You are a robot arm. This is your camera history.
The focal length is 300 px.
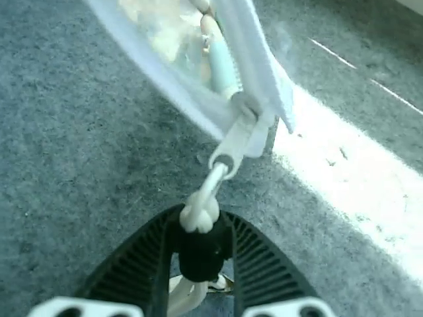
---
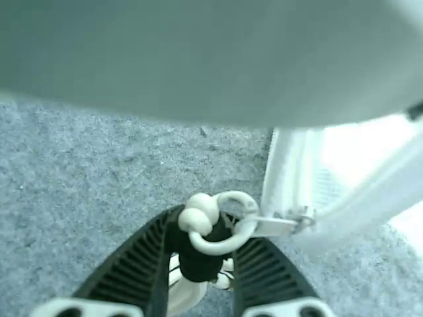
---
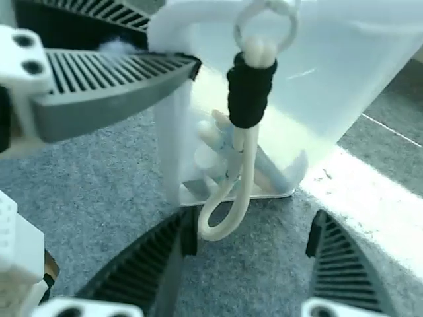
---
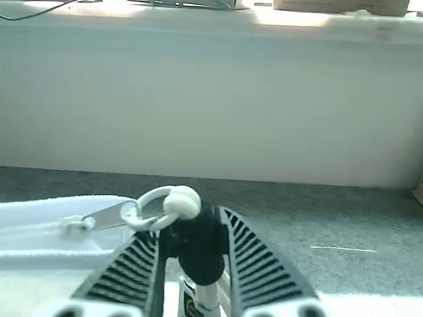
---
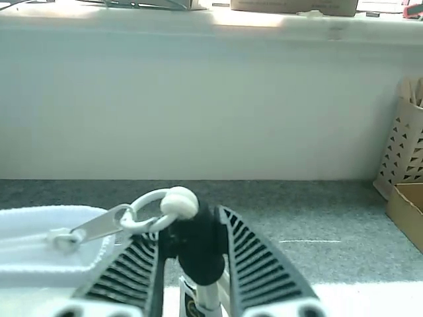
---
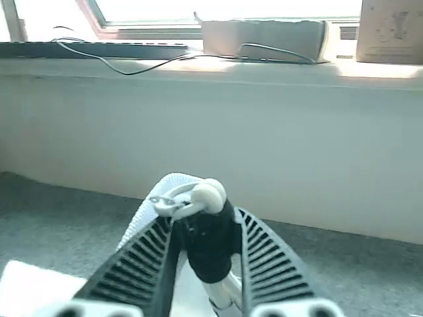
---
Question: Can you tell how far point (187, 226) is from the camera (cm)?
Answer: 11.6

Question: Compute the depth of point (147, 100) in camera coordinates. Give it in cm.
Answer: 51.4

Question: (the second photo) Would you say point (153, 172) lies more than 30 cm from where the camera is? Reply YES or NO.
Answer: NO

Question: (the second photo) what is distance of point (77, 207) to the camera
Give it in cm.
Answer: 17.8

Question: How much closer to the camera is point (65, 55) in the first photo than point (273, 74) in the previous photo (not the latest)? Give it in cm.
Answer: 37.7

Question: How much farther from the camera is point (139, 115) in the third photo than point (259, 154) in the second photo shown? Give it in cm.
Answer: 12.6

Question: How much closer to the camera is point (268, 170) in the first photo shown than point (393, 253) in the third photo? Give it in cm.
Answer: 3.9

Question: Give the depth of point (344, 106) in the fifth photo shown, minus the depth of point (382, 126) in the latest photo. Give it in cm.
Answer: 22.3

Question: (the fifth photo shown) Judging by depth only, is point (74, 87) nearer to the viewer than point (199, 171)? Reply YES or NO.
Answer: YES

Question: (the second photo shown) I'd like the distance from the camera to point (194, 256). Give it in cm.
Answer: 10.8

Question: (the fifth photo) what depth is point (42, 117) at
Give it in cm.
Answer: 63.3

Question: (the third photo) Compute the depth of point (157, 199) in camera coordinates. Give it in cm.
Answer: 27.9

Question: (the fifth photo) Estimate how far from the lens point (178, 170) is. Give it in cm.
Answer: 71.7

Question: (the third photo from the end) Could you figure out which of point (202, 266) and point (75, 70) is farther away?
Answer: point (75, 70)

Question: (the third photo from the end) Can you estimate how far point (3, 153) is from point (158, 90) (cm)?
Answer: 52.6

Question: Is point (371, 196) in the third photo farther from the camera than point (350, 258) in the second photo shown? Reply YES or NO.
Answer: YES

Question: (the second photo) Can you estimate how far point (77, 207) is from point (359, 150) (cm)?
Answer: 19.4

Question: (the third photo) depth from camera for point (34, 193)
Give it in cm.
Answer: 27.7

